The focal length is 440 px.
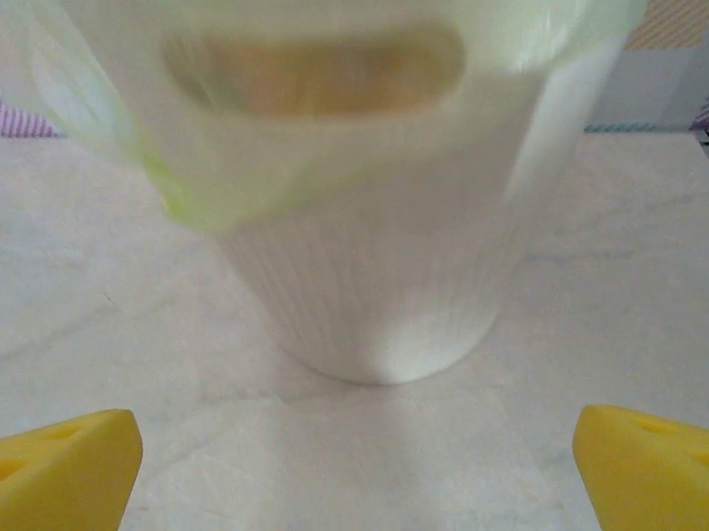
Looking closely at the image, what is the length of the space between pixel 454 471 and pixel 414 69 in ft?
0.871

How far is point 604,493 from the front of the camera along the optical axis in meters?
0.084

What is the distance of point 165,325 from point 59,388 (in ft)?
0.315

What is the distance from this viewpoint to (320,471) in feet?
0.987

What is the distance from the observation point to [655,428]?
7.8cm

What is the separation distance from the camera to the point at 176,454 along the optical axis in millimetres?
318

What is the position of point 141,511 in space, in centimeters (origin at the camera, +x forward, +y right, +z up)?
(29.6, -14.3, -16.8)

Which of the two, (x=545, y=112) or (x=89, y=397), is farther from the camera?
(x=89, y=397)

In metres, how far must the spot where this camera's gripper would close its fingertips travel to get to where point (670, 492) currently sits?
0.055

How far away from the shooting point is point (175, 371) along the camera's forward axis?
14.17 inches

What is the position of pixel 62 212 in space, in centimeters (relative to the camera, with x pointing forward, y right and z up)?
(49.8, -33.1, 6.3)

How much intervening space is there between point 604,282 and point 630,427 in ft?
1.121

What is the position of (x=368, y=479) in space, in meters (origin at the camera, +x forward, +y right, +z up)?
(0.295, 0.013, -0.145)

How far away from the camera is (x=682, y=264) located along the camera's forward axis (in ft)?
1.237

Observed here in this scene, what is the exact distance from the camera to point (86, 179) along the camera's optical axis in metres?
0.533

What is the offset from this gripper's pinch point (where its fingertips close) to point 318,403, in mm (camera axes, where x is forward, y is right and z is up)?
(239, -25, -69)

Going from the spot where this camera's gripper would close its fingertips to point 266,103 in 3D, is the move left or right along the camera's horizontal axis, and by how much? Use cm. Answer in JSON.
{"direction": "left", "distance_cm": 2.7}

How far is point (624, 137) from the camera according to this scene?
0.485 metres

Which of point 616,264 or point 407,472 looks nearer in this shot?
point 407,472

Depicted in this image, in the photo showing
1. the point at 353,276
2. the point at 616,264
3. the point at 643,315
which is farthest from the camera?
the point at 616,264

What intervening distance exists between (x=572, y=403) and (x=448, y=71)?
28.1 centimetres

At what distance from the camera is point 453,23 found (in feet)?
0.361

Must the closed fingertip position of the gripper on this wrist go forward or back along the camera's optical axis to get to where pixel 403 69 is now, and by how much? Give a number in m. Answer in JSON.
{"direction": "forward", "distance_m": 0.027}

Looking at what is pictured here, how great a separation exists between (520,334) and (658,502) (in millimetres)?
295

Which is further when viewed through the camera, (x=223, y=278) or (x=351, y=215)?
(x=223, y=278)

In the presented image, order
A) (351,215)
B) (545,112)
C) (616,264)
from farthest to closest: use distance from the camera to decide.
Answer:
(616,264) > (351,215) > (545,112)

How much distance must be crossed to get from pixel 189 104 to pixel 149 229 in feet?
1.205
